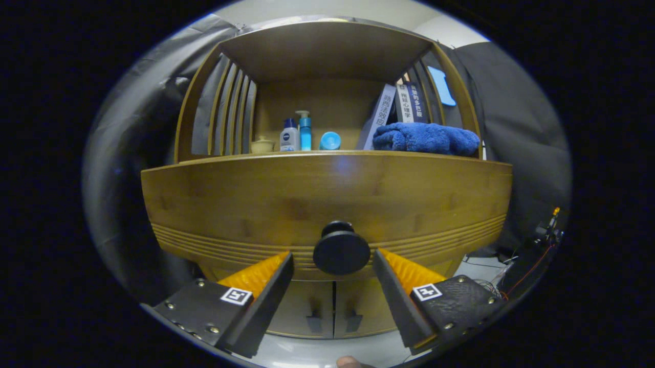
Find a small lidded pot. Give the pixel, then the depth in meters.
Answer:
[263,145], 0.430 meters

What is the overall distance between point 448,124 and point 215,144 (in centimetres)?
92.8

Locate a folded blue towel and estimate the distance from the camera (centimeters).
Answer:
[426,138], 20.0 centimeters

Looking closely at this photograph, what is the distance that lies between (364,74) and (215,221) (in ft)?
2.141

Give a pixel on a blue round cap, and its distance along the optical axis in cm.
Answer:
(330, 140), 23.8 cm

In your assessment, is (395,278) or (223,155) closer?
(395,278)

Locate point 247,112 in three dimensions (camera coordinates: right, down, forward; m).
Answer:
(-0.290, -0.311, 0.464)

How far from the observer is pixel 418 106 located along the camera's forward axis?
1.154 feet

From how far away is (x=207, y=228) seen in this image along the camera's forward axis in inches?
7.14

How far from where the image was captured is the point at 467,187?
0.196 m

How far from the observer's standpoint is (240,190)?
0.176 m

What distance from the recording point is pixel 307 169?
176 mm

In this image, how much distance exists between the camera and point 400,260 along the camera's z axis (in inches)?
4.68

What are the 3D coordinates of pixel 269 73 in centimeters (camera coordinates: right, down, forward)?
(-21.5, -46.6, 40.7)

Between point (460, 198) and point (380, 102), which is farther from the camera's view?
point (380, 102)

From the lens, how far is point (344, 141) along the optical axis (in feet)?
1.754

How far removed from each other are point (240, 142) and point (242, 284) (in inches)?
18.25

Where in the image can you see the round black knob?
(341, 251)

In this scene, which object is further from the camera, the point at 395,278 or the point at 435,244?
the point at 435,244

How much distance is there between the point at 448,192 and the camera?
0.638 ft

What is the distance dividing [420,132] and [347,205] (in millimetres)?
160
